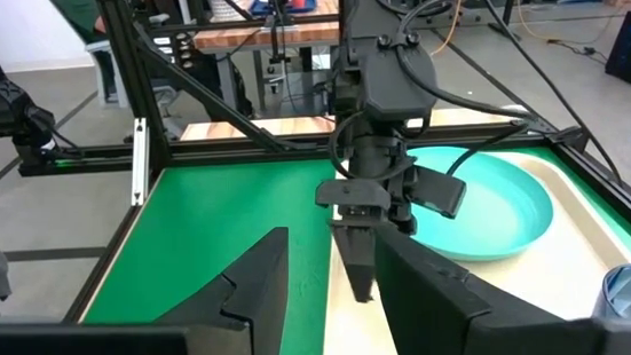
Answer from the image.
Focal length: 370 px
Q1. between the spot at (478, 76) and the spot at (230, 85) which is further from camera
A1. The spot at (478, 76).

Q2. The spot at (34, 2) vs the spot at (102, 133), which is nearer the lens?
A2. The spot at (102, 133).

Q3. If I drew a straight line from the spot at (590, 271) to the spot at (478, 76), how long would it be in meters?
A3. 2.94 metres.

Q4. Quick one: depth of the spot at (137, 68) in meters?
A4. 0.59 metres.

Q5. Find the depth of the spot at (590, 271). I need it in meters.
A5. 0.44 metres.

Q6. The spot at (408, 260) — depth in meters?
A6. 0.08 metres.

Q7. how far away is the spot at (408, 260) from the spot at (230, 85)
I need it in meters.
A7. 1.66 metres.

